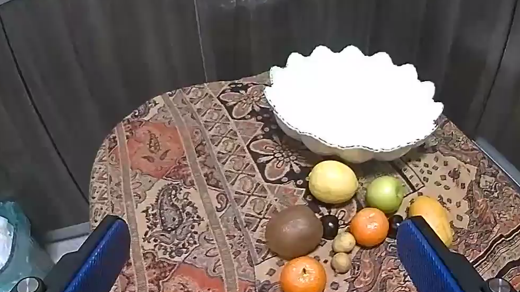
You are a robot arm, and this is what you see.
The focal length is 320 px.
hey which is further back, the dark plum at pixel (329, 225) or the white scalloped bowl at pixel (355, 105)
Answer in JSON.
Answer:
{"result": "white scalloped bowl"}
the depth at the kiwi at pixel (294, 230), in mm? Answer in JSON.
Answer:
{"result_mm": 337}
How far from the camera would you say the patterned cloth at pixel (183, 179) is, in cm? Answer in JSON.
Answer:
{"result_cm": 45.2}
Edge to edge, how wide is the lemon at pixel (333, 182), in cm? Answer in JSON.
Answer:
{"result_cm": 6.4}
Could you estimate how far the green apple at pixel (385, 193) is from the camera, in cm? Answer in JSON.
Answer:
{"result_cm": 37.4}
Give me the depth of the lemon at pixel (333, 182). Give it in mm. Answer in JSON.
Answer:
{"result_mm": 387}
